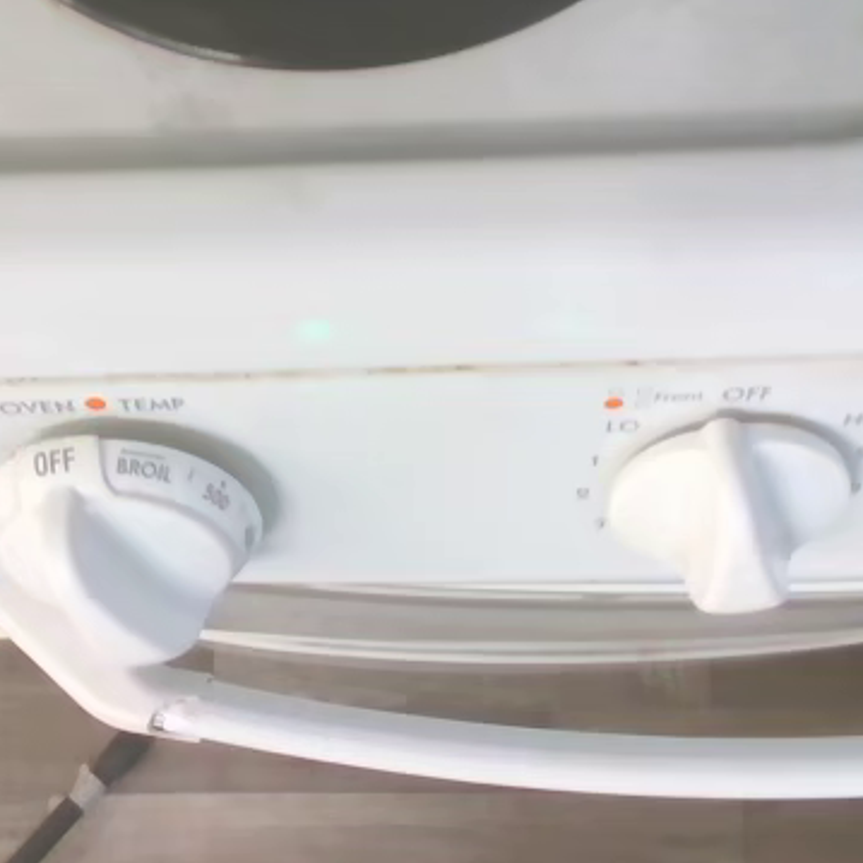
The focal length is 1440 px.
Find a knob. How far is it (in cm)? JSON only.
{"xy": [722, 501], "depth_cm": 28.5}
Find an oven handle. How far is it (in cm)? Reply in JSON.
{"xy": [162, 700], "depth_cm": 39.2}
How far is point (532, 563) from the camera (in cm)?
34.5
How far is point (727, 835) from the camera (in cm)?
113.1
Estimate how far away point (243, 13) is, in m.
0.270
